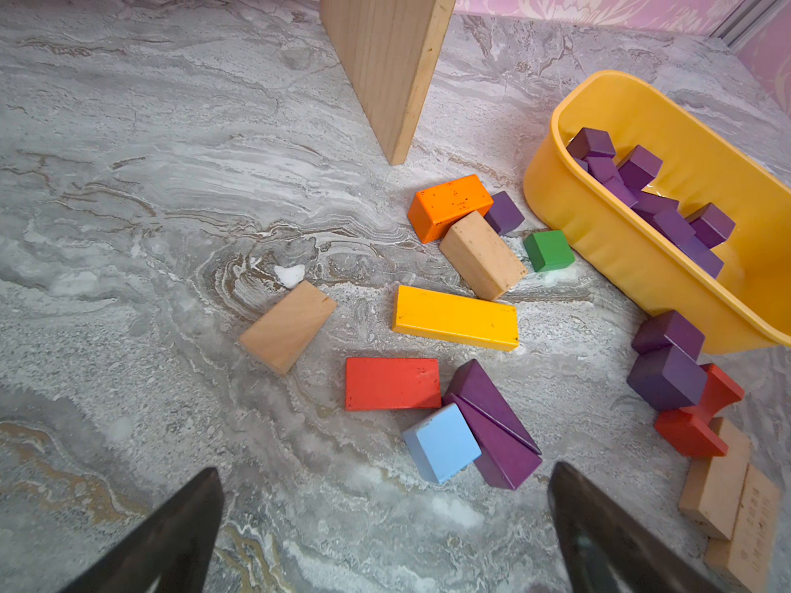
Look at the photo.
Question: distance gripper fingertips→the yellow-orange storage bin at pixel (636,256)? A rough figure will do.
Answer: around 26 cm

